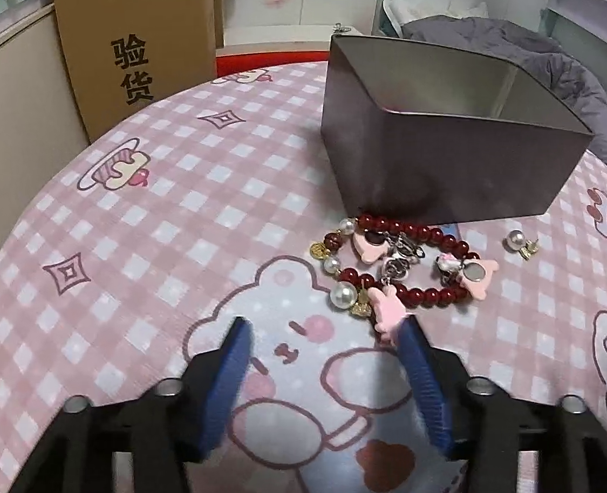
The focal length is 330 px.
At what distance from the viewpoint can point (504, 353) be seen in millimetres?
125

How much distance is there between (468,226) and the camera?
0.558 feet

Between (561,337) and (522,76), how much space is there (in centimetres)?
17.9

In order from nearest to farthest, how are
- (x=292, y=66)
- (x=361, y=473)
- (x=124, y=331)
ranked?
1. (x=361, y=473)
2. (x=124, y=331)
3. (x=292, y=66)

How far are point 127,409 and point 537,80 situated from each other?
275 millimetres

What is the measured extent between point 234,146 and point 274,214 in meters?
0.063

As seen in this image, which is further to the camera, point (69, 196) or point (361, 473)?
point (69, 196)

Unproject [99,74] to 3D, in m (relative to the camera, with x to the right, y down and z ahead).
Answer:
(-0.612, -0.497, 0.748)

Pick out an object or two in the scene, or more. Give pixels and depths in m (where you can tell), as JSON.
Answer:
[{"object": "metal tin", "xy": [447, 165], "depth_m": 0.135}, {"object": "red bead bracelet", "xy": [403, 265]}]

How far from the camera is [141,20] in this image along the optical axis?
2.175 feet

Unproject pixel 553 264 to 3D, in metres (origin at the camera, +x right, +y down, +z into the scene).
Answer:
(0.147, 0.011, 0.156)

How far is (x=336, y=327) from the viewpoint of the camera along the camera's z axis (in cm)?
13.2

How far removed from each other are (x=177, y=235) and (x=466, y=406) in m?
0.143

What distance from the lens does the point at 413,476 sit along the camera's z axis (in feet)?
0.312

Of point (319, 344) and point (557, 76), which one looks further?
point (557, 76)

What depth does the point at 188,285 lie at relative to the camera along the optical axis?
141 millimetres

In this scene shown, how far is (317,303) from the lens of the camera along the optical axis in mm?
139

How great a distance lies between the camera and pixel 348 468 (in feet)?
0.321
